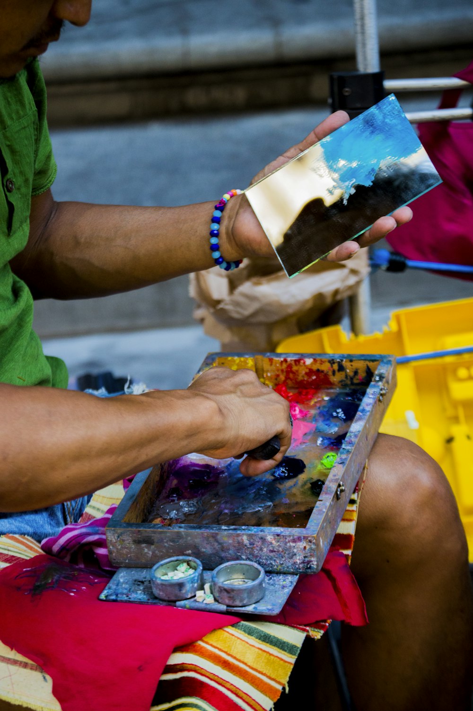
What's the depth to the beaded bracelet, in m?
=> 1.28
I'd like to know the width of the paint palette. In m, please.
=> 0.21
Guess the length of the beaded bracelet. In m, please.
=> 0.08
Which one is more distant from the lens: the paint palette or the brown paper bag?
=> brown paper bag
